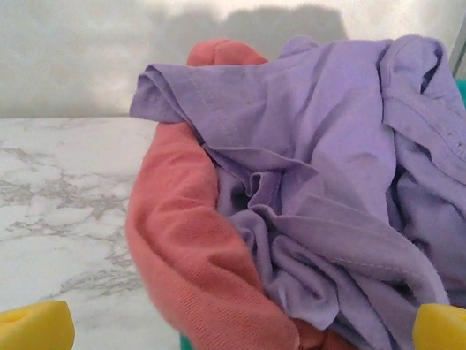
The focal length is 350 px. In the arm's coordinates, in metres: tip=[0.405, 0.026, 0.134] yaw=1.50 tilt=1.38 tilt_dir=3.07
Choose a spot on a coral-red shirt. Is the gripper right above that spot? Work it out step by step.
Coral-red shirt: at (193, 272)
Where the gripper would land: (243, 343)
Error right in the image ≈ -0.017 m
Error up in the image ≈ 0.021 m
Image right, in the arm's axes = (cos(yaw), sin(yaw)) = (cos(1.50), sin(1.50)) = (0.071, 0.997)
Image up, in the arm's axes = (-sin(yaw), cos(yaw)) = (-0.997, 0.071)
Move = error right · image right + error up · image up = -0.017 · (0.071, 0.997) + 0.021 · (-0.997, 0.071) = (-0.022, -0.015) m
Target = tip + move = (0.405, 0.026) + (-0.022, -0.015) = (0.383, 0.011) m
Distance to move = √((-0.022)² + (-0.015)²) = 0.027 m
Lined up (within 0.02 m)? 0.027 ≥ 0.02, so no
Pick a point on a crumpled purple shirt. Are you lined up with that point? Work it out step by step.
Crumpled purple shirt: at (348, 175)
Where the gripper would land: (243, 343)
Error right in the image ≈ 0.054 m
Error up in the image ≈ 0.097 m
Image right, in the arm's axes = (cos(yaw), sin(yaw)) = (cos(1.50), sin(1.50)) = (0.071, 0.997)
Image up, in the arm's axes = (-sin(yaw), cos(yaw)) = (-0.997, 0.071)
Move = error right · image right + error up · image up = 0.054 · (0.071, 0.997) + 0.097 · (-0.997, 0.071) = (-0.093, 0.061) m
Target = tip + move = (0.405, 0.026) + (-0.093, 0.061) = (0.312, 0.087) m
Distance to move = √((-0.093)² + 0.061²) = 0.111 m
Lined up (within 0.02 m)? 0.111 ≥ 0.02, so no
